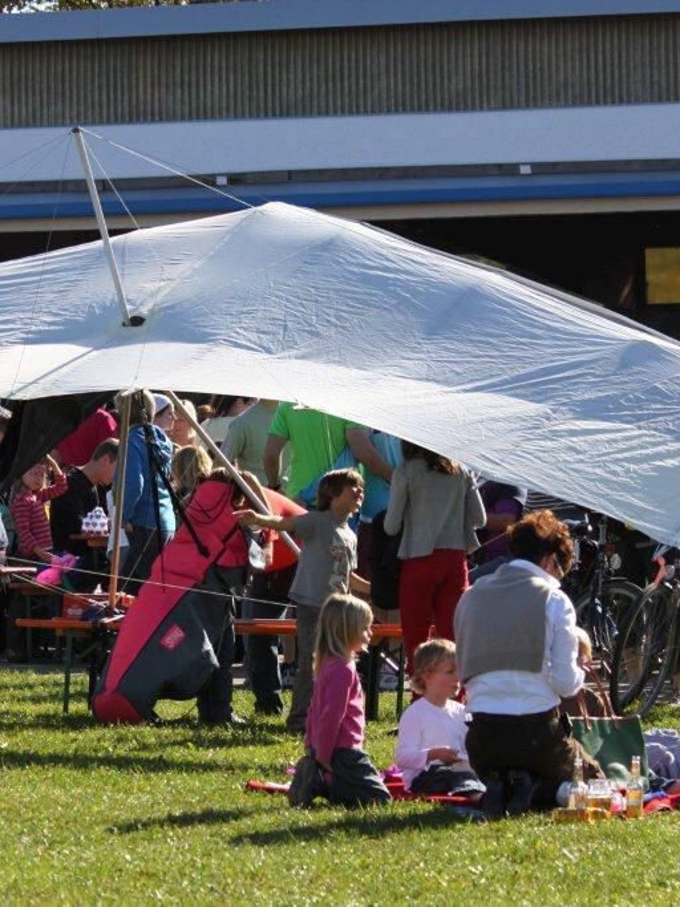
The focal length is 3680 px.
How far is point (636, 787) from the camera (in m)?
15.06
